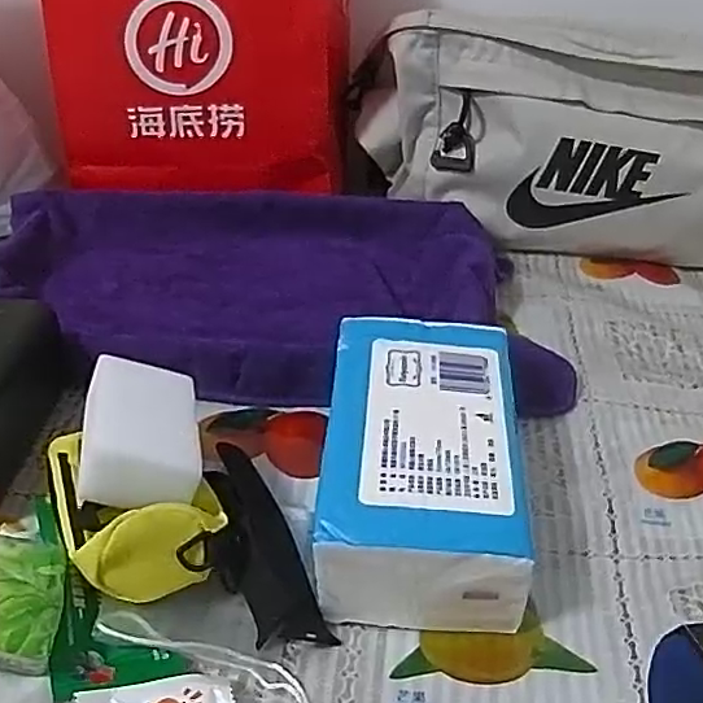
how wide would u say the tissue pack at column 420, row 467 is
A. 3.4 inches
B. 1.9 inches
A
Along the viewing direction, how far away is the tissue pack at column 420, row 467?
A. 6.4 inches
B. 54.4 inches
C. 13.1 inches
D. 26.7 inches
C
